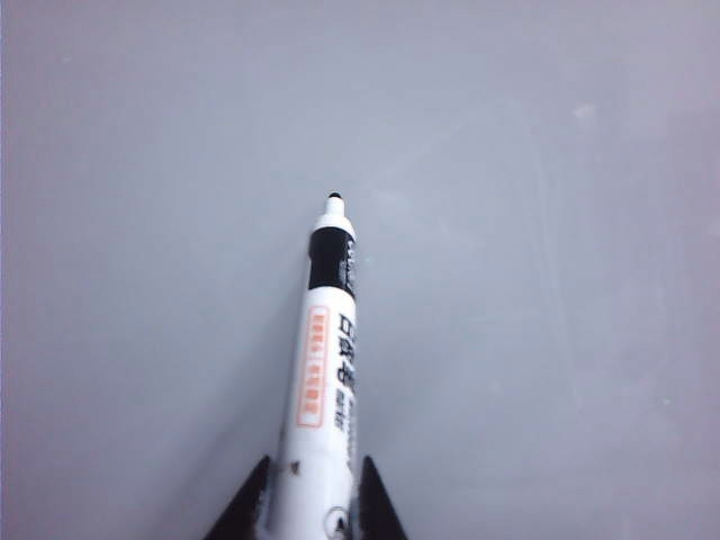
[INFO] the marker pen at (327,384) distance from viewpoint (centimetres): 13.1
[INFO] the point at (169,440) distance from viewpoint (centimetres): 19.9
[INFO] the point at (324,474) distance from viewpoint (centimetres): 8.2
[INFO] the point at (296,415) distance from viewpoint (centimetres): 12.3
